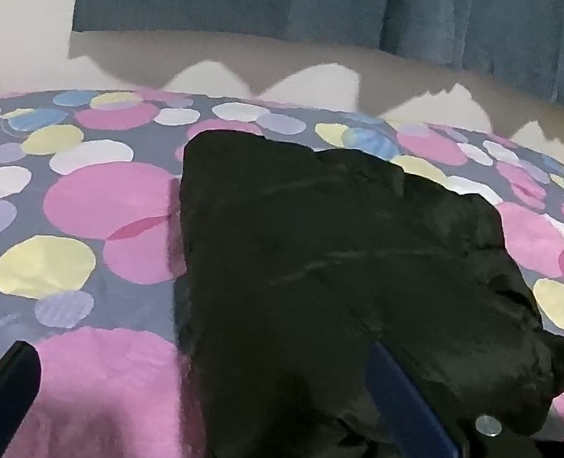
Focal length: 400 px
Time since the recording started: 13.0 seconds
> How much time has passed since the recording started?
13.0 seconds have passed since the recording started.
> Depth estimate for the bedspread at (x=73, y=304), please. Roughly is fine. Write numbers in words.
two hundred eighty-two millimetres
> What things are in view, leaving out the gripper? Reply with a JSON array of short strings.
["black folded fabric item", "bedspread with colorful spots", "blue curtain", "pale wall"]
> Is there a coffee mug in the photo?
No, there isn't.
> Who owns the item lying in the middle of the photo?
I can't tell who owns it from the photo.
